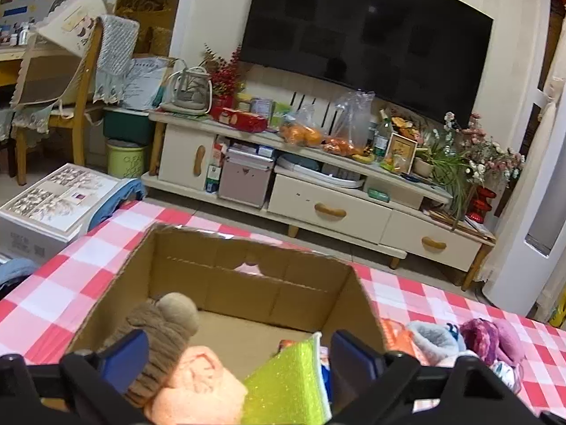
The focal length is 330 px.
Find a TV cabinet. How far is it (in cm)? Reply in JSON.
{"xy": [332, 197], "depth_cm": 137.1}
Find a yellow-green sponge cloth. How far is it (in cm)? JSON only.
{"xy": [287, 385], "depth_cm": 22.7}
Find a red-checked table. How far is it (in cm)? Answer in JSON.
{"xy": [64, 282], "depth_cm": 36.8}
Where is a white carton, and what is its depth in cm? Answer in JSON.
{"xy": [50, 207], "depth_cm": 50.4}
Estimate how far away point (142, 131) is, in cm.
147.0
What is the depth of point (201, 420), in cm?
20.4
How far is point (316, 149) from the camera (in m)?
1.330
